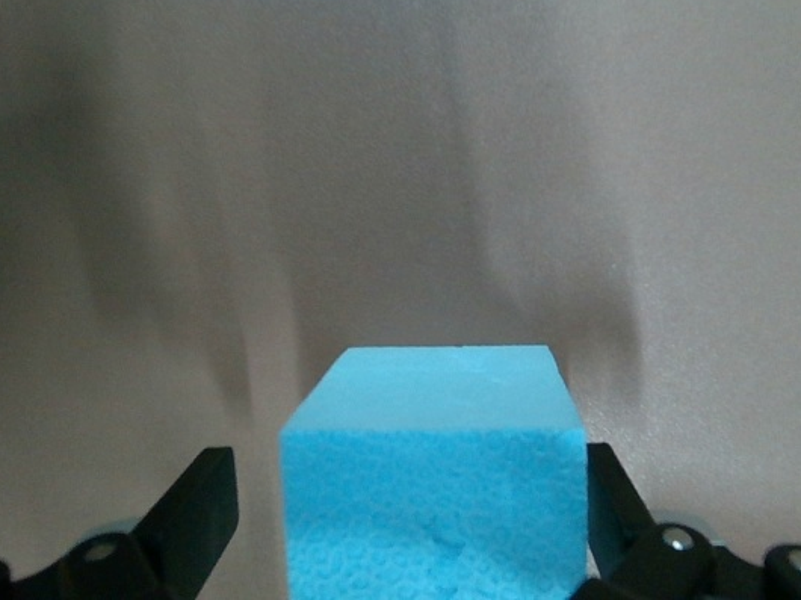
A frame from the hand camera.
Side offset from my fingertips to the blue block?
Right by 0.8 cm.
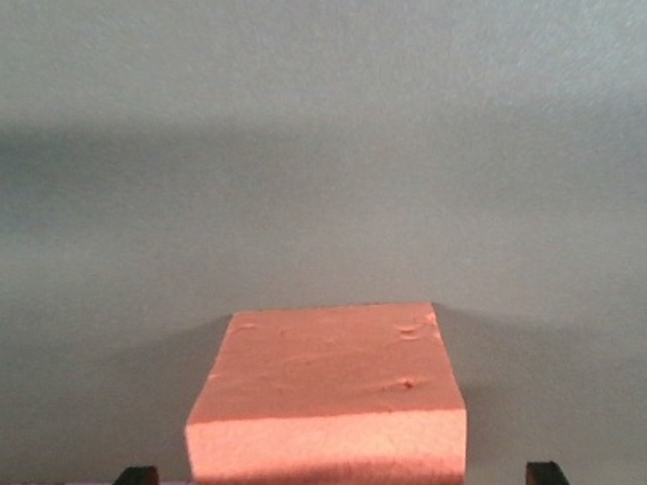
Side offset from my fingertips to the orange block?
Left by 0.2 cm.
